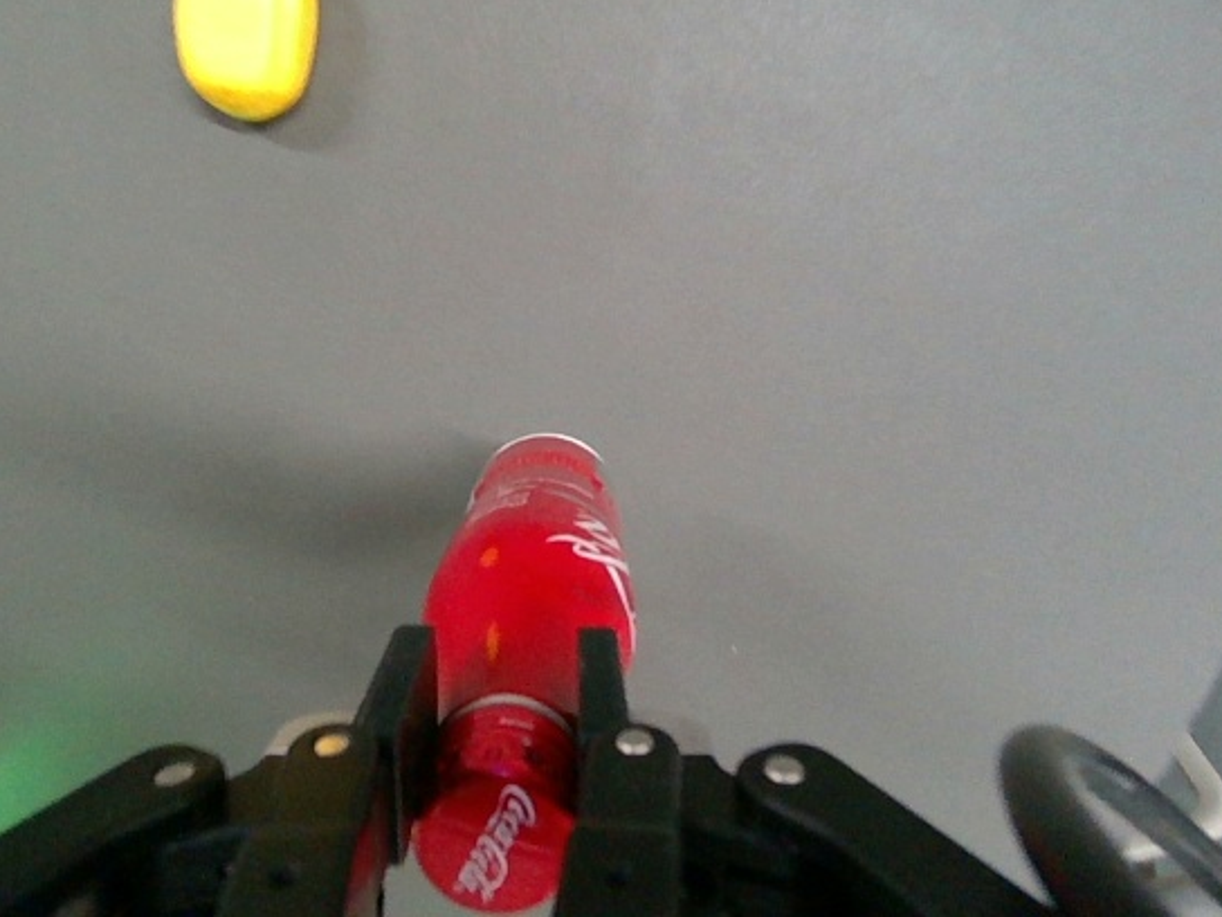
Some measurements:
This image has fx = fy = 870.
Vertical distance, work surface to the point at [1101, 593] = 0.000 meters
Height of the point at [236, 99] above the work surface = 0.029 meters
